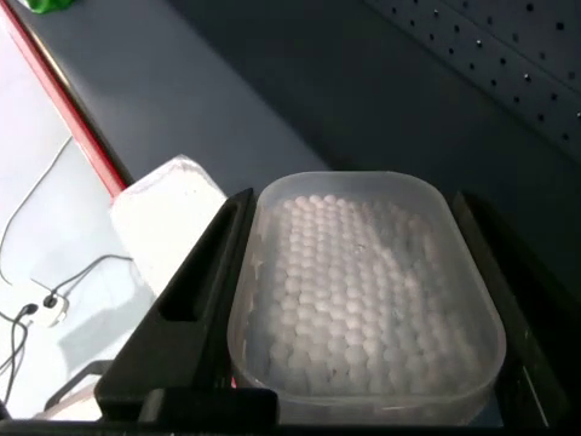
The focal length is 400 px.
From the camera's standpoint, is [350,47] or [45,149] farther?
[45,149]

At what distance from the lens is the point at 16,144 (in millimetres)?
1548

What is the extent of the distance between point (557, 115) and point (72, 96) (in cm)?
44.0

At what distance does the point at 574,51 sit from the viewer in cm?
25.3

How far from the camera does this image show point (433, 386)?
77 mm

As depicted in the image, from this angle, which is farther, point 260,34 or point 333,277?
point 260,34

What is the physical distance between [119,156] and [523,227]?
13.33 inches

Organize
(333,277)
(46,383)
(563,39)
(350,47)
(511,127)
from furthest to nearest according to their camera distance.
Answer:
(46,383)
(350,47)
(511,127)
(563,39)
(333,277)

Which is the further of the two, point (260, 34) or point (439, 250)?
point (260, 34)

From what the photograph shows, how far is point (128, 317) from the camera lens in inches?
51.48

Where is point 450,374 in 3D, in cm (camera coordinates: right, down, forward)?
(3.3, 3.2, 7.8)

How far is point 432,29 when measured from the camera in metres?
0.347

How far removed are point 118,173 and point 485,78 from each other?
0.332 metres

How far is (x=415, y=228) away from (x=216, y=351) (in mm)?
63

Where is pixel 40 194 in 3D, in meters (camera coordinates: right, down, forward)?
(-0.885, -0.084, 1.487)

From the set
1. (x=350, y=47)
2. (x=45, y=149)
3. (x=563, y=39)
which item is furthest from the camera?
(x=45, y=149)

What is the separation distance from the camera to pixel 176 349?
75mm

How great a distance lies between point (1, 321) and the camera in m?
1.328

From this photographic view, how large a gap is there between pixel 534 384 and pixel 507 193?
0.855 feet

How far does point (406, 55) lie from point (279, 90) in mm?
125

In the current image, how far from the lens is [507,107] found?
1.068 ft

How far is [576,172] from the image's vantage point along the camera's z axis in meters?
0.293

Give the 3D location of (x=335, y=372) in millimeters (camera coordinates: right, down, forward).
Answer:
(9, 32, 81)
